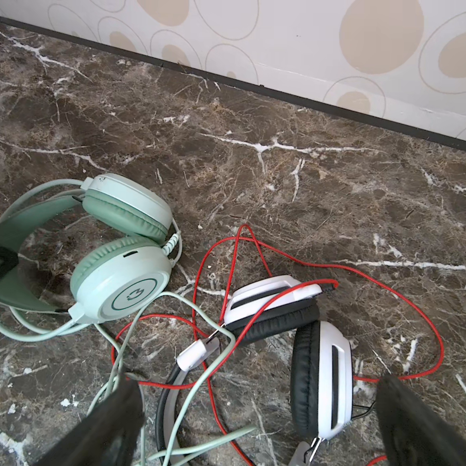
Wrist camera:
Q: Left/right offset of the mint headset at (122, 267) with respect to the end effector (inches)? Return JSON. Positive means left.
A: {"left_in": 5.1}
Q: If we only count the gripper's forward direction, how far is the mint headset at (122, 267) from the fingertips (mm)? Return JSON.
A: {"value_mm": 158}
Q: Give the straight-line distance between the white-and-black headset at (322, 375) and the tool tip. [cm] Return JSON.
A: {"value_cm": 15.6}
